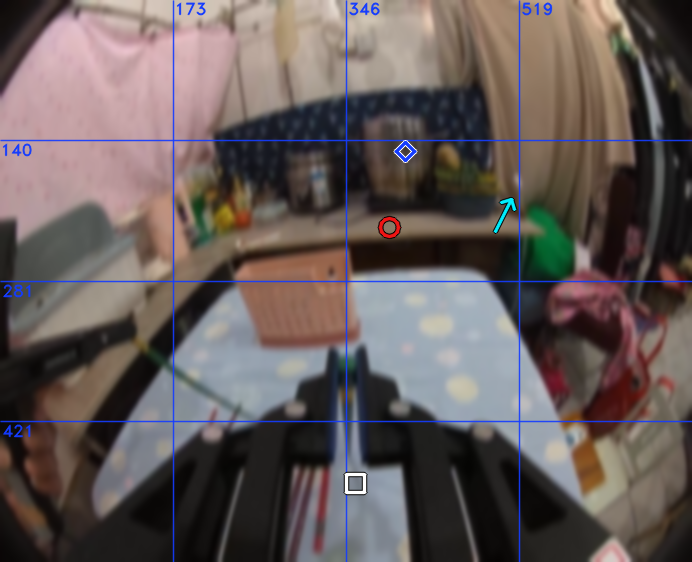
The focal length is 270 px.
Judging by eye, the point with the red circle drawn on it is 844 mm from the camera.
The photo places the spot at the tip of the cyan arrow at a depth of 1022 mm.
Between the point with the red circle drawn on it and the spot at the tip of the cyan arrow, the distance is 683 mm.
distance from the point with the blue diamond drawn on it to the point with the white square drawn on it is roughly 951 mm
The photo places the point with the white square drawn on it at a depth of 242 mm.
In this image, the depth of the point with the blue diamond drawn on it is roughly 848 mm.
